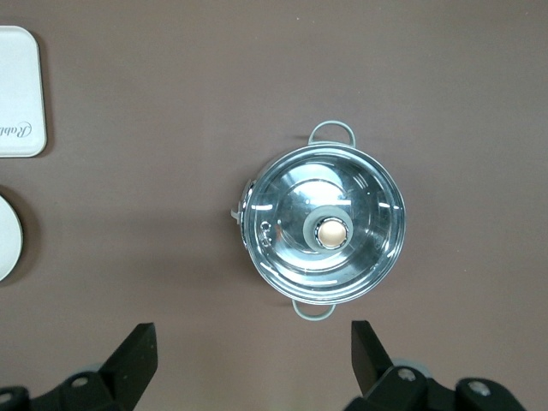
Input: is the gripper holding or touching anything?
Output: no, nothing
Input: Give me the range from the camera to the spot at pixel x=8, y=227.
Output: Close to 595 mm.
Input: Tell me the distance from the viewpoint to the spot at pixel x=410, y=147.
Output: Maybe 603 mm.
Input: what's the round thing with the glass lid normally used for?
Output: cooking food
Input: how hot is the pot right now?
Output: Can't tell the pot's temperature from a photo.
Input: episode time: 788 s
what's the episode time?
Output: The episode time is 788 s.
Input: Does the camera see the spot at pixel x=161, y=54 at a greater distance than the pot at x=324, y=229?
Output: Yes.
